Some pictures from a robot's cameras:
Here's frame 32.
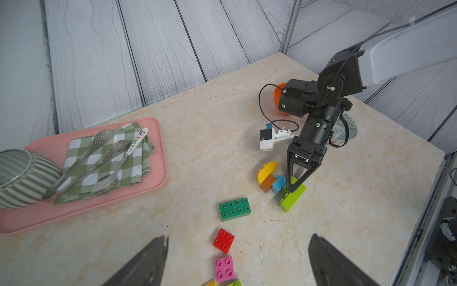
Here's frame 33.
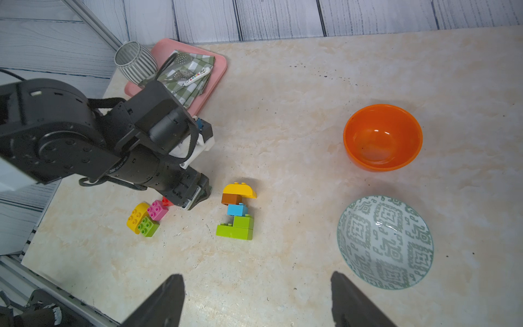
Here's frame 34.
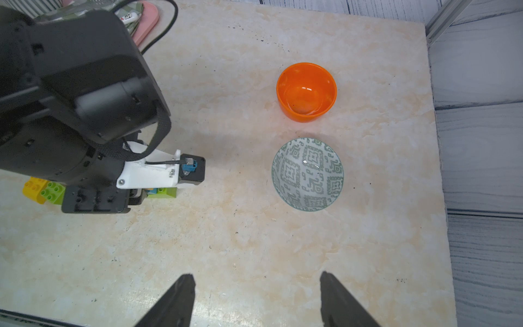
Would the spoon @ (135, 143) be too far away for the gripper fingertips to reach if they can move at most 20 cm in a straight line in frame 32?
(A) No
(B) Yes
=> B
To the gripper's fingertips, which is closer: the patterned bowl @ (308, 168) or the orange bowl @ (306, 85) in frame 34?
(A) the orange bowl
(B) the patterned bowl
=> B
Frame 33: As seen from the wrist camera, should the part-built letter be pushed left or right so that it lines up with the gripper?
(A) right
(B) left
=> A
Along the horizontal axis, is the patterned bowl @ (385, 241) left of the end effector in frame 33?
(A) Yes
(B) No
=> B
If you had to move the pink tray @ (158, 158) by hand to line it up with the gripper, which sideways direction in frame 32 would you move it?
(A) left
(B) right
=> B
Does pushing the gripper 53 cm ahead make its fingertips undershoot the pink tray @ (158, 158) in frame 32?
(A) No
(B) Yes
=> A
